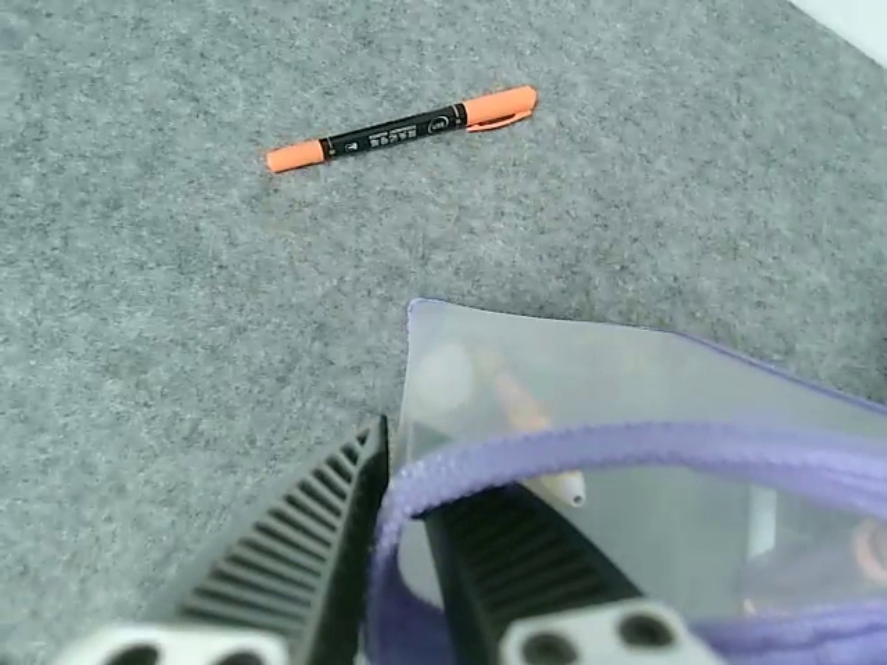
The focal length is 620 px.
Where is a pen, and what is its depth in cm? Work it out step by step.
Position in the image: (491, 111)
Opposite edges: (269, 167), (535, 100)
Size in the image = √((535 - 269)² + (167 - 100)²) = 274 px
Real size ≈ 14.1 cm
Depth = focal length × real size / size in the image = 620 × 14.1 / 274 = 31.9 cm
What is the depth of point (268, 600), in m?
0.082
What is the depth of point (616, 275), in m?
0.324
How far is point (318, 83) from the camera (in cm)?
31.3
